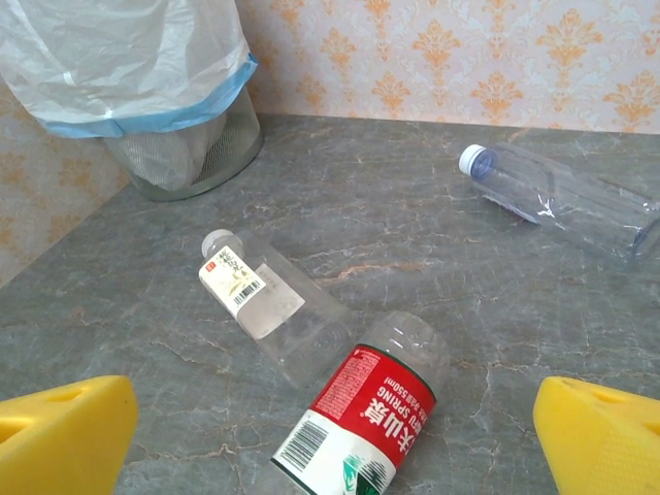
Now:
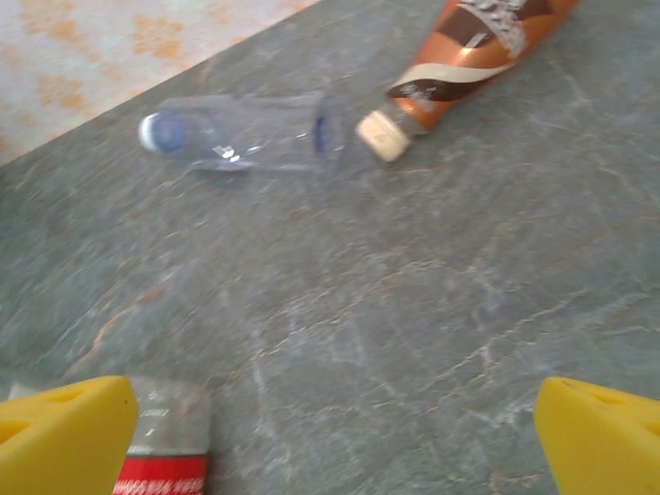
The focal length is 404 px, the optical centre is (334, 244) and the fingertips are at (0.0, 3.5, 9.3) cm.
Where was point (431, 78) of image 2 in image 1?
out of view
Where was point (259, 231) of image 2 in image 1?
[529, 275]
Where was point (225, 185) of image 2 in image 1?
[507, 225]
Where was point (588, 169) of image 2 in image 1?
out of view
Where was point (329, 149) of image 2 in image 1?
[638, 249]
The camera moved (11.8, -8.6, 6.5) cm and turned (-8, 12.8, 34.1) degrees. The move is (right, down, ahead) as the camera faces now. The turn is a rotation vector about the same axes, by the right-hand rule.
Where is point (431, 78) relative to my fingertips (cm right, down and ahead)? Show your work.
Match in image 1: out of view, so can't triangulate
Depth by eye ≈ 23.6 cm
Right of the camera = (x - centre x) × depth / focal length = (431 - 334) × 23.6 / 404 = 5.7 cm
Down from the camera = (y - centre y) × depth / focal length = (78 - 244) × 23.6 / 404 = -9.7 cm
Offset = (right, down, depth) - fingertips = (5.7, -9.7, 23.6) - (0.0, 3.5, 9.3) = (5.7, -13.2, 14.3) cm
Is that point where the fingertips would close? no
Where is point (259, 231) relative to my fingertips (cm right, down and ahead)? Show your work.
Match in image 1: (529, 275)
Lens distortion: small
Without the rotation = (529, 275) rotated by (8, -12.8, -34.1) degrees = (403, 138)
Disparity in x = 403 - 259 = 144 px
Pixels from centre = 403 - 334 = 69 px
Depth = (focal length × move right - pixels from centre × move ahead) / disparity = (404 × 11.8 - 69 × 6.5) / 144 = (4767.2 - 448.5) / 144 = 4318.7 / 144 = 30.0 cm
Right of the camera = (x - centre x) × depth / focal length = (259 - 334) × 30.0 / 404 = -5.6 cm
Down from the camera = (y - centre y) × depth / focal length = (231 - 244) × 30.0 / 404 = -1.0 cm
Offset = (right, down, depth) - fingertips = (-5.6, -1.0, 30.0) - (0.0, 3.5, 9.3) = (-5.6, -4.5, 20.7) cm
Is that point where the fingertips would close? no
